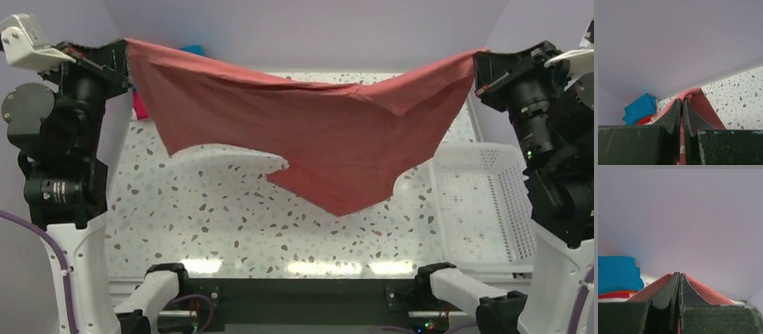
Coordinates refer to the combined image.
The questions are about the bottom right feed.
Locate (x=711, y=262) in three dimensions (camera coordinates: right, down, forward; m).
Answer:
(0.185, 0.065, 0.794)

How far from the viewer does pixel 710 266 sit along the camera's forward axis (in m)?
0.815

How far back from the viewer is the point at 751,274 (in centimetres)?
87.9

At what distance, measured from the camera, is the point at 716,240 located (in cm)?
69.9

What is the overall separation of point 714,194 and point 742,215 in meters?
0.176

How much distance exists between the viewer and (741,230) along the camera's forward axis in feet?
2.182

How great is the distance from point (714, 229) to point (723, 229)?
0.047 meters

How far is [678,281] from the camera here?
0.363 feet

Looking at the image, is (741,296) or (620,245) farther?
(741,296)

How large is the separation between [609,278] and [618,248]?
0.183 metres

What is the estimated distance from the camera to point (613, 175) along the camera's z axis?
1.671 feet

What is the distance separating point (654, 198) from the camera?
561 mm

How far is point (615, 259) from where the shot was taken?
0.680 metres

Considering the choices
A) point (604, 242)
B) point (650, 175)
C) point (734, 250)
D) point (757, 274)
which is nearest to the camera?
point (650, 175)

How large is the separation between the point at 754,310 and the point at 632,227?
670 mm

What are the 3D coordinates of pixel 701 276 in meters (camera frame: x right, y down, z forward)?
(0.136, 0.163, 0.869)

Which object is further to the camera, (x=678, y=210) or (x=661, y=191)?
(x=678, y=210)
